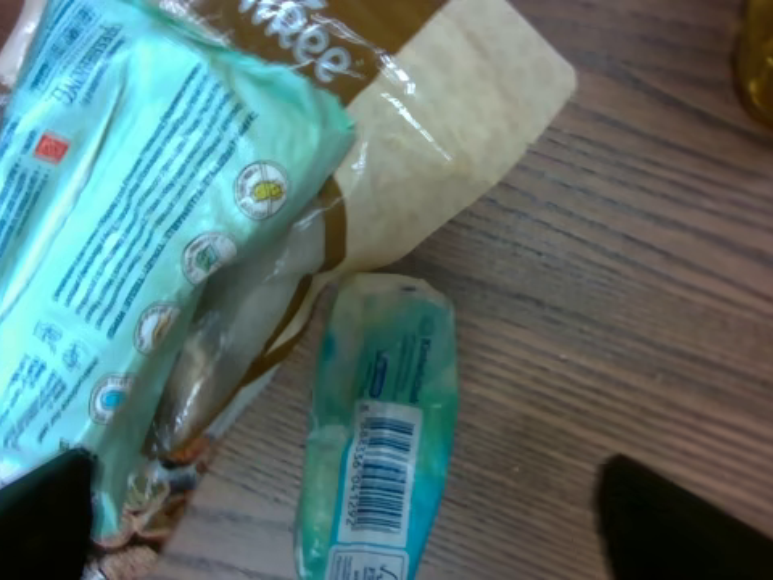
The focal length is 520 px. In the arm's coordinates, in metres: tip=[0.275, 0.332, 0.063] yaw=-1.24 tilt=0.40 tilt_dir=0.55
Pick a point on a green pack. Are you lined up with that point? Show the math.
Green pack: pixel (173, 147)
Where the gripper would land: (368, 436)
Error right in the picture ≈ -0.042 m
Error up in the picture ≈ 0.065 m
Picture right, in the arm's axes = (cos(yaw), sin(yaw)) = (cos(-1.24), sin(-1.24)) = (0.325, -0.946)
Picture up, in the arm's axes = (-sin(yaw), cos(yaw)) = (0.946, 0.325)
Move = error right × picture right + error up × picture up = -0.042 × (0.325, -0.946) + 0.065 × (0.946, 0.325) = (0.048, 0.061) m
Target = tip + move = (0.275, 0.332) + (0.048, 0.061) = (0.323, 0.393) m
Length of the move = √(0.048² + 0.061²) = 0.078 m
Lined up (within 0.02 m)? 0.078 ≥ 0.02, so no
